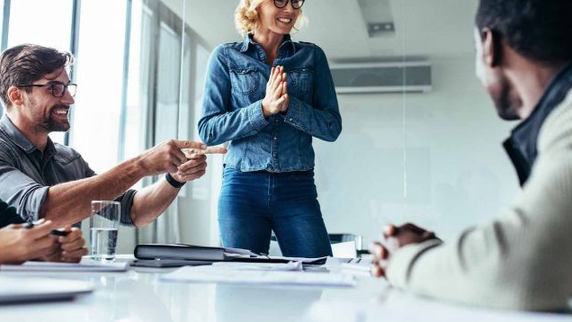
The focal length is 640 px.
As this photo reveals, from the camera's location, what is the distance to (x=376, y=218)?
4.84 m

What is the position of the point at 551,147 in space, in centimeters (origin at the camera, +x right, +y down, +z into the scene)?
(30, -1, 72)

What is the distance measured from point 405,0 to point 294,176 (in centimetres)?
286

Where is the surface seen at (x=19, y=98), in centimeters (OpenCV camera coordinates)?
(-100, -23, 238)

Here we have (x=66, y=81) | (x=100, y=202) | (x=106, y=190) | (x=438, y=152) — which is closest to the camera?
(x=100, y=202)

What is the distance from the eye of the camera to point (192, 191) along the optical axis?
5252 mm

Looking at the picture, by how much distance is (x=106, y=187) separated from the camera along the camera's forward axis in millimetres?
2128

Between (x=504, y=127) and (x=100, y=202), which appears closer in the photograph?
(x=100, y=202)

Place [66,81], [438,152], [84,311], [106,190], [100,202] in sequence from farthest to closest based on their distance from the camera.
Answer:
[438,152] → [66,81] → [106,190] → [100,202] → [84,311]

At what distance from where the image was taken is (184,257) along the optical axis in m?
1.49

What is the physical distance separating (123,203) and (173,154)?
0.30 metres

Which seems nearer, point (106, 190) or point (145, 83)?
point (106, 190)

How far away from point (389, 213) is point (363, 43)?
1.33 m

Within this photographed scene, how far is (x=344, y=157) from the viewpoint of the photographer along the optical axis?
494 cm

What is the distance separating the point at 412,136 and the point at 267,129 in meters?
2.51

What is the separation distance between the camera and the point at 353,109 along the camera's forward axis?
16.2 ft

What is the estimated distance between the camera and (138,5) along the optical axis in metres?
5.15

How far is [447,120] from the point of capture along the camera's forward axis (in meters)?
4.78

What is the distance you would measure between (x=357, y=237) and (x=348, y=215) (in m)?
0.37

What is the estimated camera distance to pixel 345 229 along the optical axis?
4875 millimetres

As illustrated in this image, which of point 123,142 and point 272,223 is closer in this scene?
point 272,223

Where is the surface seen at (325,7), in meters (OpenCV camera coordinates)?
(0.31, -1.20, 4.98)

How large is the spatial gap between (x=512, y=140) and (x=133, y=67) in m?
4.48
